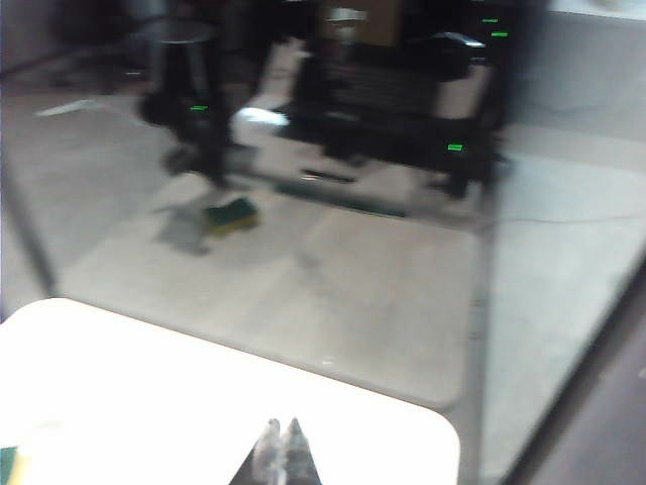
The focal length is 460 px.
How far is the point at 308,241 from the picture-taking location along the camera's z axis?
949 mm

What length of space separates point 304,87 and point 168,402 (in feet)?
3.489

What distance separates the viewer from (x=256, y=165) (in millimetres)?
1128

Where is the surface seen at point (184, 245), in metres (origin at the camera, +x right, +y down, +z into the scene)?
(-0.289, 0.008, 0.918)

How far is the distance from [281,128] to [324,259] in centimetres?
53.1

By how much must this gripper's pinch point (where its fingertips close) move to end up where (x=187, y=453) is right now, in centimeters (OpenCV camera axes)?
(-17.3, 23.6, 49.9)

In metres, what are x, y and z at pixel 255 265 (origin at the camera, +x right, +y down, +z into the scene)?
(-0.141, 0.047, 0.882)

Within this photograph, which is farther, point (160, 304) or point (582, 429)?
point (160, 304)

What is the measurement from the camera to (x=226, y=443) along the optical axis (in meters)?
0.608

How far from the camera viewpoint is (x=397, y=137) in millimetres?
1172

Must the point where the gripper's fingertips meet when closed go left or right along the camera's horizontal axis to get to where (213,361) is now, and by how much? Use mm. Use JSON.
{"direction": "left", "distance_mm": 168}

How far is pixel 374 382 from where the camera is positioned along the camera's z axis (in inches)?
27.21

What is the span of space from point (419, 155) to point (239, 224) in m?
0.507

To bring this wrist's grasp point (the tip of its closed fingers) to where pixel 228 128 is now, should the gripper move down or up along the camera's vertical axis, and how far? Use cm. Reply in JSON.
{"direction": "up", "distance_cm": 32.2}

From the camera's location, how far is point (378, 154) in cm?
118.9

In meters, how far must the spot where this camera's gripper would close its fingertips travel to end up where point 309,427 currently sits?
0.578

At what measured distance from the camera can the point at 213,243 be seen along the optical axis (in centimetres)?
92.9

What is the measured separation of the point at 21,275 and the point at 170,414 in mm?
429

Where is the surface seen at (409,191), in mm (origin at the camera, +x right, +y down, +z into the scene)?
(188, -116, 1072)

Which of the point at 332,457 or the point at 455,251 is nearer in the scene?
the point at 332,457

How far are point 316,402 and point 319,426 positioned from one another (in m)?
0.037

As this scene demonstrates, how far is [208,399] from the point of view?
65.5 centimetres

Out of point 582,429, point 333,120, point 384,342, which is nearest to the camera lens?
point 582,429

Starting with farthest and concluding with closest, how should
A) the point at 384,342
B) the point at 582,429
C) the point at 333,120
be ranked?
the point at 333,120
the point at 384,342
the point at 582,429

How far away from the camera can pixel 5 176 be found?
73.7 cm

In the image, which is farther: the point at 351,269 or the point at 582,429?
the point at 351,269

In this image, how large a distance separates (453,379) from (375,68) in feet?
3.318
